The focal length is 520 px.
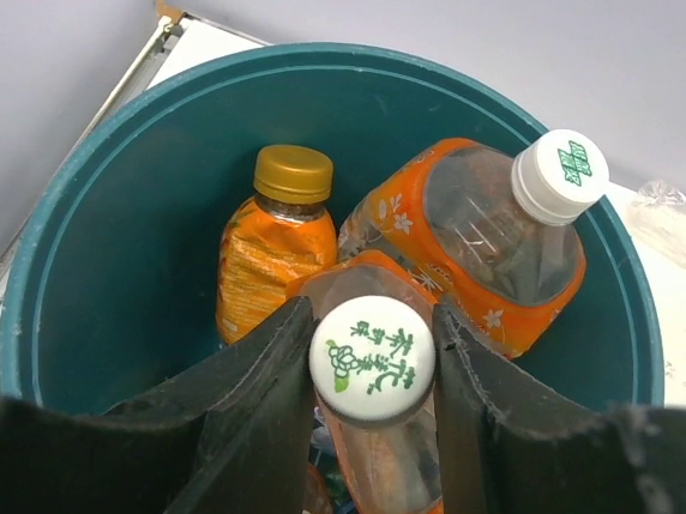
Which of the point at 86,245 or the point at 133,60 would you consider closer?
the point at 86,245

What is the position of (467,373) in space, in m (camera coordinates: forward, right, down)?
(0.089, 0.022, 0.020)

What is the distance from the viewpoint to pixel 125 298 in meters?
0.269

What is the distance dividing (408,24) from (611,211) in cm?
35.7

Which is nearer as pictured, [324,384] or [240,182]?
[324,384]

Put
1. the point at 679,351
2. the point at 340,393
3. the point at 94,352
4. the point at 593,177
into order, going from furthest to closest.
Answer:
the point at 679,351
the point at 94,352
the point at 593,177
the point at 340,393

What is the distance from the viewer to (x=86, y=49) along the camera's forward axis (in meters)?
0.501

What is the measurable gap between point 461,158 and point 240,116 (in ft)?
0.371

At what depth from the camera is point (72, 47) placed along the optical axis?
0.479 m

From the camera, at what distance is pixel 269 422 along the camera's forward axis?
0.092m

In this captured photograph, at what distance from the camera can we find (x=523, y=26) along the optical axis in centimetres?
46.5

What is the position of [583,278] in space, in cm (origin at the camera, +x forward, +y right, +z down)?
(23.6, 11.4, 1.0)

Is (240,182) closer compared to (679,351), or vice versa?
(240,182)

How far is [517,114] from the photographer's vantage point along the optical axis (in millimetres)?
244

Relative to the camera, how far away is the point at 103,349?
0.832ft

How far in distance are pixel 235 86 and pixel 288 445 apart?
18.3 cm

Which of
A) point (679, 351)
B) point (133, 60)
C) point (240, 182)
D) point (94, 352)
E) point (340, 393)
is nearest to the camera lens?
point (340, 393)

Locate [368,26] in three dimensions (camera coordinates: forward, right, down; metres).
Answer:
(0.526, 0.027, -0.235)

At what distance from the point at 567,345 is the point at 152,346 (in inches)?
9.09

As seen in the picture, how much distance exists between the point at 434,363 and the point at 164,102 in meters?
0.171

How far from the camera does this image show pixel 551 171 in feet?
0.562

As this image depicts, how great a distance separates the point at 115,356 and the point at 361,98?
17.9 centimetres

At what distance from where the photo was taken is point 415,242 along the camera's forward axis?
216 mm
